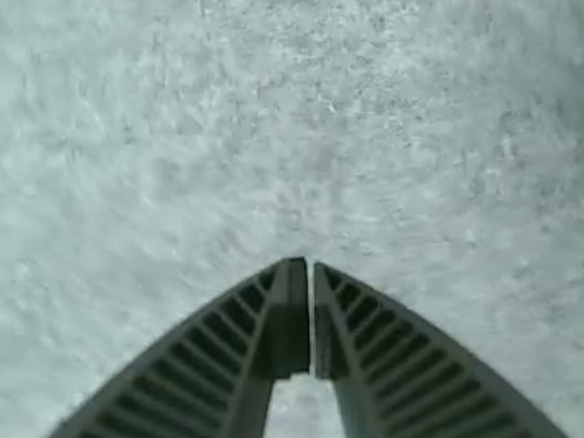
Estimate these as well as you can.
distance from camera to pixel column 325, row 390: 0.31 m
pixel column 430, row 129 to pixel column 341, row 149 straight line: 0.04 m
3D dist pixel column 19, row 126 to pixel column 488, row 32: 0.22 m
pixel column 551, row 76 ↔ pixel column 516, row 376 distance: 0.12 m
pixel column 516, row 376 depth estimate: 0.29 m
